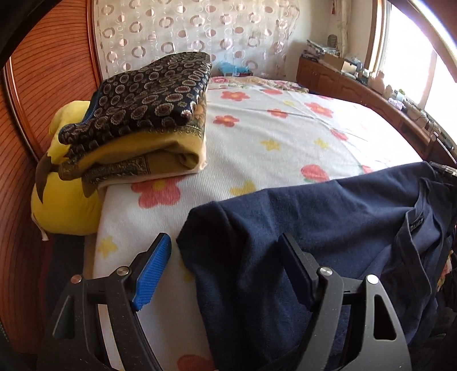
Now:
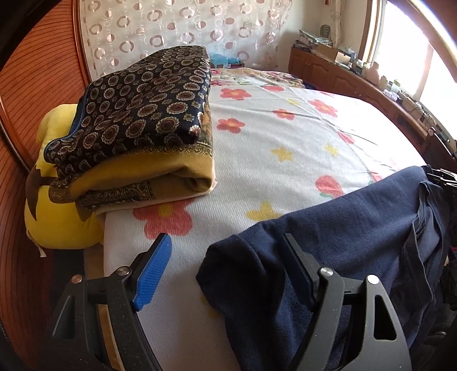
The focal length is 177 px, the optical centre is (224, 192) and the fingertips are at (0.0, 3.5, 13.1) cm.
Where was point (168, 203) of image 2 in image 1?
[162, 178]
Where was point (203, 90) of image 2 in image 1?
[199, 86]
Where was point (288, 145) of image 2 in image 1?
[278, 138]
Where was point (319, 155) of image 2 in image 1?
[308, 148]
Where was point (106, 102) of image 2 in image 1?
[116, 96]
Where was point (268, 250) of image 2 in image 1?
[241, 216]
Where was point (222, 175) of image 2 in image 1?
[212, 159]
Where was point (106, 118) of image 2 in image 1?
[116, 107]
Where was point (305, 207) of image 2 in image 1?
[286, 186]
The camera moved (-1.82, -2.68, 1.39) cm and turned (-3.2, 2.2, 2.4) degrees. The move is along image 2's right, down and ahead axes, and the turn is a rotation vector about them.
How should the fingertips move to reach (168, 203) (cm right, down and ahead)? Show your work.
Match in image 1: (162, 178)
Lens distortion: small
Corrected for the turn = (162, 178) rotated by (3.2, -2.2, -2.4) degrees = (153, 171)
Parallax in y = 171 - 203 = -32 px
Pixels from centre = 171 - 192 = -21 px
Depth = (focal length * move down - pixels from centre * move ahead) / parallax = (177 * (-2.68) - (-21) * 1.39) / (-32) = (-474.36 - (-29.19)) / (-32) = -445.17 / (-32) = 13.9 cm
Right of the camera = (x - centre x) * depth / focal length = (168 - 224) * 13.9 / 177 = -4.4 cm
Down from the camera = (y - centre y) * depth / focal length = (203 - 192) * 13.9 / 177 = 0.9 cm
From the fingertips = (right, down, depth) - fingertips = (-4.4, 0.9, 13.9) - (0.0, 3.5, 13.1) = (-4.4, -2.6, 0.8) cm
Between the fingers? no
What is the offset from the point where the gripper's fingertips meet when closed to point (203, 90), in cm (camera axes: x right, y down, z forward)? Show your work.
Match in image 1: (199, 86)
Lens distortion: too large to triangulate
Depth: about 13.6 cm
Right of the camera: about -1.8 cm
Down from the camera: about -8.9 cm
From the fingertips = (right, down, depth) - fingertips = (-1.8, -8.9, 13.6) - (0.0, 3.5, 13.1) = (-1.8, -12.4, 0.5) cm
Between the fingers? no
